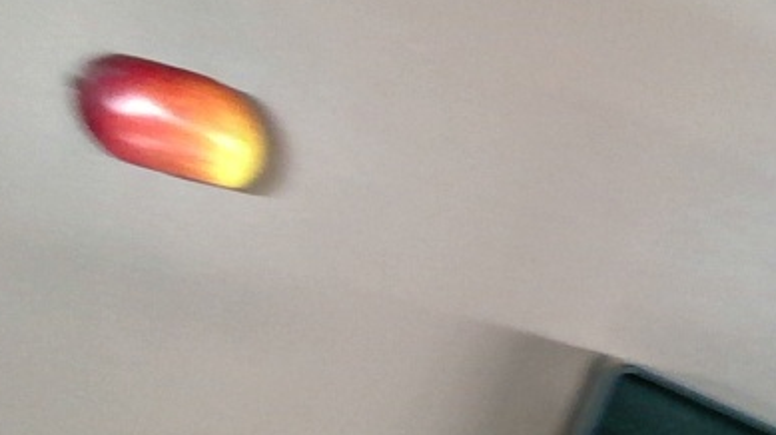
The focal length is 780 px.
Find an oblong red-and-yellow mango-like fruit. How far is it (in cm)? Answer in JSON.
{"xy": [172, 120], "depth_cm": 44.5}
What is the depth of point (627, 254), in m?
0.481
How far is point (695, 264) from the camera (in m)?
0.479
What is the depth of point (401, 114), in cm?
49.2
